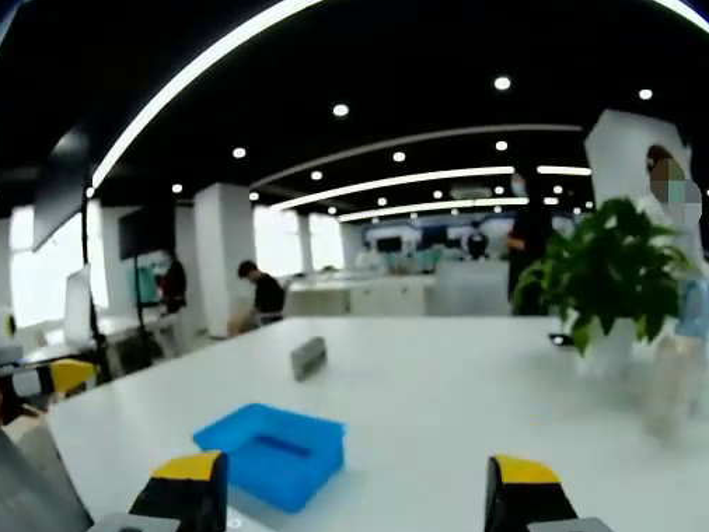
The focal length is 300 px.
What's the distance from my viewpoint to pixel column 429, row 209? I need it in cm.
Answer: 509.9 centimeters
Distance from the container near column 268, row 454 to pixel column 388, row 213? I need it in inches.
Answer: 209.7 inches
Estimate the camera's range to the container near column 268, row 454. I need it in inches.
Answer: 12.5 inches
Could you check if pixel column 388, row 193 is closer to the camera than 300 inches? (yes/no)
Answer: yes
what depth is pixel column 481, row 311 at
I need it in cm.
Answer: 147.1 centimeters
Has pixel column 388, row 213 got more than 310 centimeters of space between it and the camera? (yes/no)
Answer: yes
